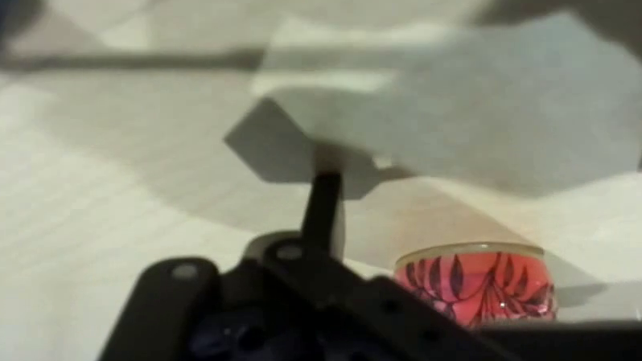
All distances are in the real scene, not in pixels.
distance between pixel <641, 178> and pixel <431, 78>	9.0 cm
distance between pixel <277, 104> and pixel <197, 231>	9.4 cm
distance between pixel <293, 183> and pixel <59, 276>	14.2 cm
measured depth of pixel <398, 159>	15.7 cm
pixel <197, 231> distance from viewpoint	21.4 cm
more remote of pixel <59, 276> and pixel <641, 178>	Pixel <59, 276>
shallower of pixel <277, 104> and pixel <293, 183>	Pixel <277, 104>
